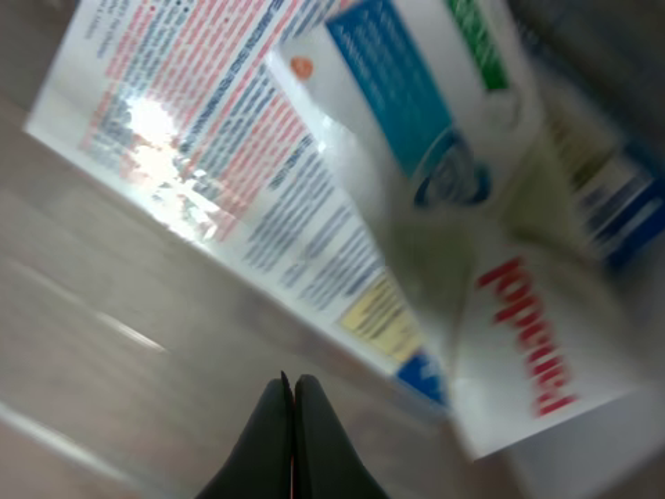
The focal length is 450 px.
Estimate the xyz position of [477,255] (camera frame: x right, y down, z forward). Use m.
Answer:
(0.035, 0.002, 0.113)

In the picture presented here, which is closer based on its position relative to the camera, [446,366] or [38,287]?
[446,366]

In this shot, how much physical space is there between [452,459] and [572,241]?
0.138 m

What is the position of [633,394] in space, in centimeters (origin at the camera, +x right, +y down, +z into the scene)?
(7.7, 3.7, 12.2)

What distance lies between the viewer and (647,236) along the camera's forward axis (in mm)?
131

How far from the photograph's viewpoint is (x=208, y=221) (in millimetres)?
131

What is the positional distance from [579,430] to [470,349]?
0.131 ft

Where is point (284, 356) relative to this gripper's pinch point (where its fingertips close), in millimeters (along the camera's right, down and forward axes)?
(-12, 11, 96)

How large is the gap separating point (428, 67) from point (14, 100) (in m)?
0.145

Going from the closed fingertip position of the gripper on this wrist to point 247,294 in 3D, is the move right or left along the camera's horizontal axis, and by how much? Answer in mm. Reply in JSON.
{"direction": "left", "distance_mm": 26}

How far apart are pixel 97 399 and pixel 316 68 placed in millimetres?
180

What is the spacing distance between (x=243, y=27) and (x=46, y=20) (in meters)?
0.080

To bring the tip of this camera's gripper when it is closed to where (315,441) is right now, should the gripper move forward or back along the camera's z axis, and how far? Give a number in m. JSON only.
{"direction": "back", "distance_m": 0.028}

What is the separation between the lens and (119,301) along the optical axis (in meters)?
0.179

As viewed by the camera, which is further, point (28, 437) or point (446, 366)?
point (28, 437)

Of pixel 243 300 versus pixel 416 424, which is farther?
pixel 416 424

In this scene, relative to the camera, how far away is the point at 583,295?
11.6 centimetres

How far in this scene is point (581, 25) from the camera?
0.147 metres

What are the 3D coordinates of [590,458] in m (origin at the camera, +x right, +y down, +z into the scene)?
(0.067, 0.055, 0.124)

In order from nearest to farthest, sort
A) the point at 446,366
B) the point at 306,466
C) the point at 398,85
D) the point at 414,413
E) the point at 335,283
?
the point at 306,466
the point at 398,85
the point at 446,366
the point at 335,283
the point at 414,413

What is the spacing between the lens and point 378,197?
0.358 ft

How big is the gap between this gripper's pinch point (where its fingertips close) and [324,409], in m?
0.020

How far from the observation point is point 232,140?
0.404 ft

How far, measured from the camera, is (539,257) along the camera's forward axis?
0.113 metres

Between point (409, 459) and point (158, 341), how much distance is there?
12.6 centimetres

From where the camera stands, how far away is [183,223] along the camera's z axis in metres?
0.132

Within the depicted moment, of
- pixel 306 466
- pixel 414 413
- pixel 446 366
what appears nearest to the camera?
pixel 306 466
